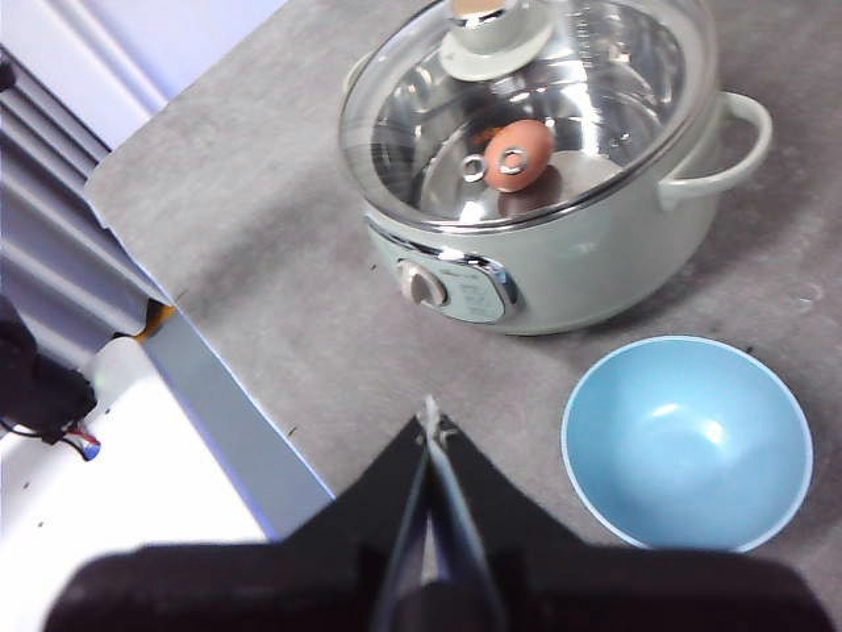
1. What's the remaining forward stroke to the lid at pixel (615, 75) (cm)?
~33.7 cm
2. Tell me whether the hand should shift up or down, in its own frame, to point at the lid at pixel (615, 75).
up
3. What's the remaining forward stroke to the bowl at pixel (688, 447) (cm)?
~18.3 cm
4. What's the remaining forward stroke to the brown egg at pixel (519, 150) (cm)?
~30.9 cm
